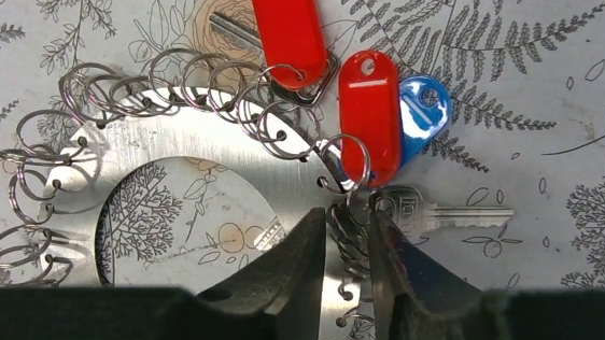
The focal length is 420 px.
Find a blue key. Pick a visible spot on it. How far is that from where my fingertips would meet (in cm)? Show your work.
Where the fingertips would meet: at (346, 220), depth: about 14.9 cm
Blue key: at (422, 119), depth: about 14.7 cm
Ahead = object depth - fingertip depth = 14.7 - 14.9 = -0.2 cm
Right of the fingertips: about 2.7 cm
Down from the fingertips: about -3.5 cm
Total distance = sqrt(ahead^2 + right^2 + down^2) = sqrt((-0.2)^2 + 2.7^2 + (-3.5)^2) = 4.4 cm
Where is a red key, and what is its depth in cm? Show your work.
Location: (287, 23)
Edges: (258, 27), (316, 14)
Span in the image = sqrt((316 - 258)^2 + (27 - 14)^2) = 59 px
True span: about 2.1 cm
Depth = focal length * true span / span in the image = 420 * 2.1 / 59 = 14.9 cm
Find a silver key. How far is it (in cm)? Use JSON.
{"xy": [417, 216], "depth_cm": 15.8}
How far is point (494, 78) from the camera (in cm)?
15.0
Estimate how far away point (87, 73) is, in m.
0.169
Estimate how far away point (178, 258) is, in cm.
17.5
